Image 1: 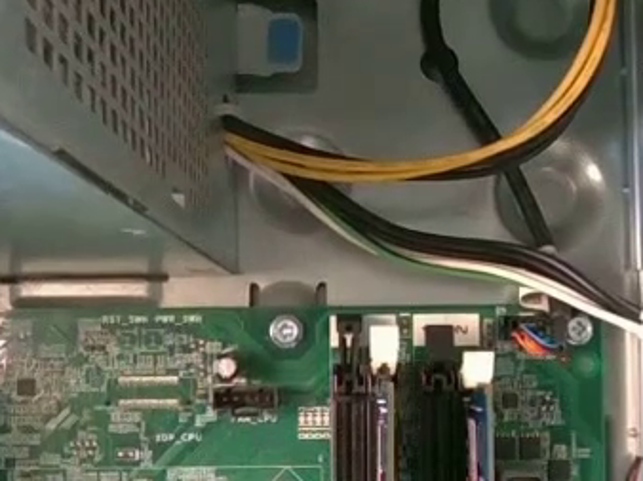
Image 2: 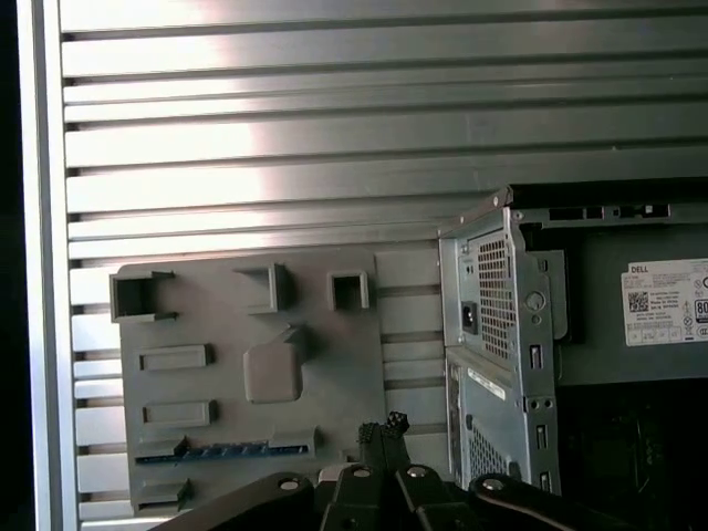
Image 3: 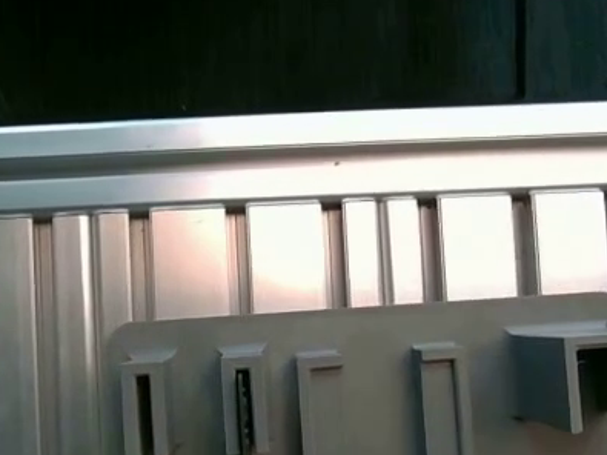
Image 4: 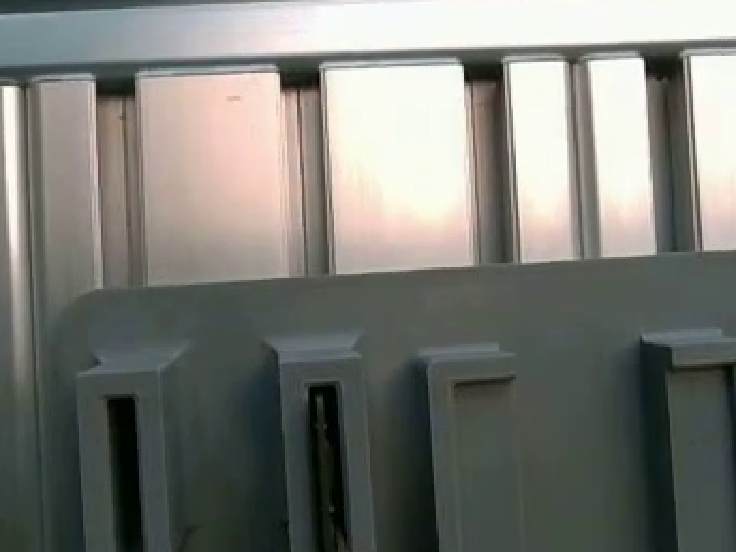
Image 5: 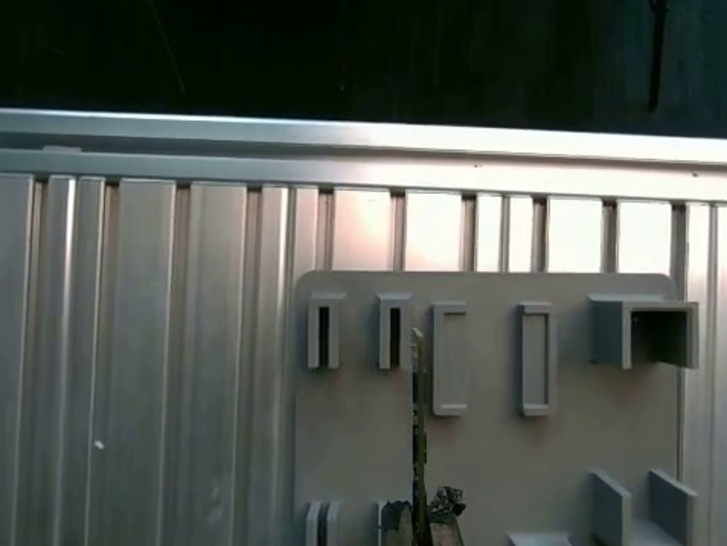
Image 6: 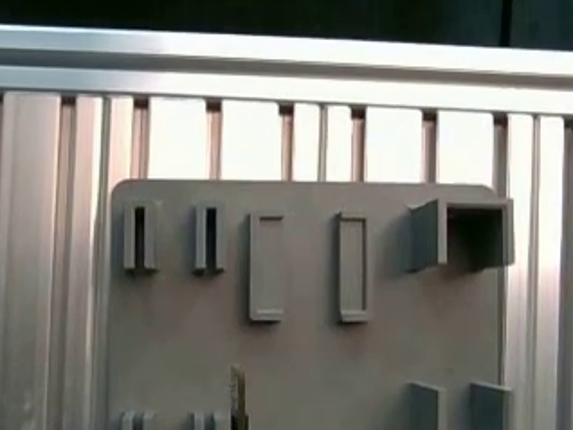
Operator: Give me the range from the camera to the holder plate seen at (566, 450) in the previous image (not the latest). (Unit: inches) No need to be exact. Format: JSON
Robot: {"result_in": 13}
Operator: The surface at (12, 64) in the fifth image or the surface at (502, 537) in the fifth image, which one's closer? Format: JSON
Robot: {"result": "surface at (502, 537) in the fifth image"}
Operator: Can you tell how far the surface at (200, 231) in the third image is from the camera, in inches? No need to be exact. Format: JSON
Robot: {"result_in": 10}
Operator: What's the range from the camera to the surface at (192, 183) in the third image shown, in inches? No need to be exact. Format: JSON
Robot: {"result_in": 10}
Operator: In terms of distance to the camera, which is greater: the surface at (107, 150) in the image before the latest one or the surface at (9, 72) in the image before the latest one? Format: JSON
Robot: {"result": "surface at (9, 72) in the image before the latest one"}
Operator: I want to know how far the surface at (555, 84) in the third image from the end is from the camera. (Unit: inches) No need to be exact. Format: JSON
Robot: {"result_in": 7}
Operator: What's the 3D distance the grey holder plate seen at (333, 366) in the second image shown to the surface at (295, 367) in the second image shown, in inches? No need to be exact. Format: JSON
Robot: {"result_in": 6}
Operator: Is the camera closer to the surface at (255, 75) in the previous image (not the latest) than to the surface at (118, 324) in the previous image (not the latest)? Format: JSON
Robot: {"result": false}
